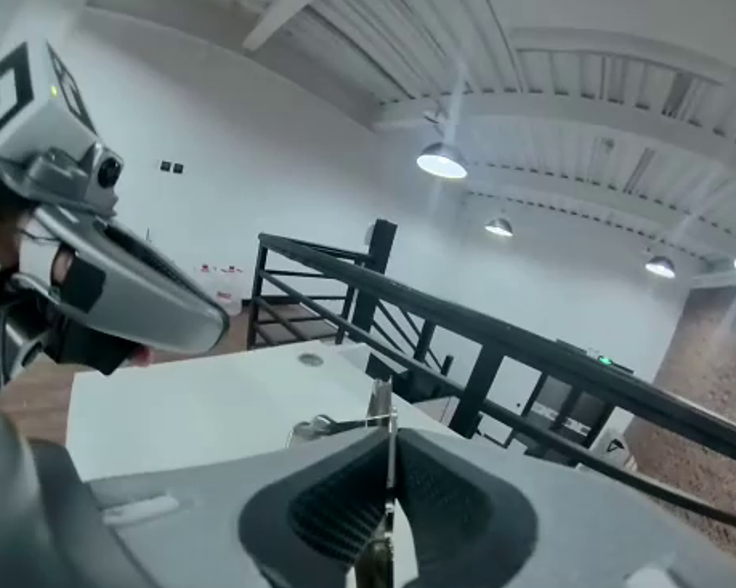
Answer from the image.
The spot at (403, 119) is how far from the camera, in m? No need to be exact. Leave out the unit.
2.7

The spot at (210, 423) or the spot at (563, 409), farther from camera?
spot at (563, 409)

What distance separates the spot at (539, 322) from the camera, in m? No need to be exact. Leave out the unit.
4.6

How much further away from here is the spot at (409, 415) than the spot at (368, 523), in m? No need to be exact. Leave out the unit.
0.4

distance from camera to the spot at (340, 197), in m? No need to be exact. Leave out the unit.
3.3

